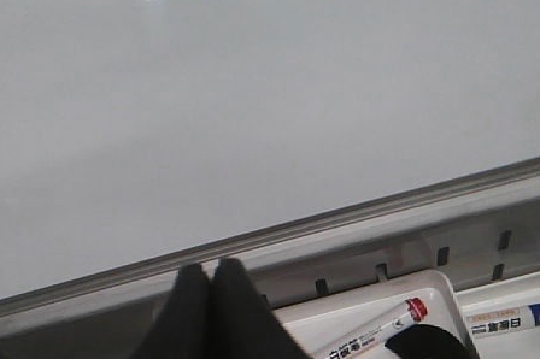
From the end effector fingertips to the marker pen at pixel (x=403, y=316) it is 32 cm.
